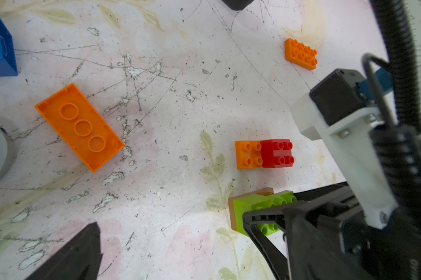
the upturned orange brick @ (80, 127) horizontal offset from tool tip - 9.4 centimetres to the left
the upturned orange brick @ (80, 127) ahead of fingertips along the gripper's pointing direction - 7.9 centimetres
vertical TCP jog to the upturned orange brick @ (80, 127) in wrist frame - 1.2 centimetres up
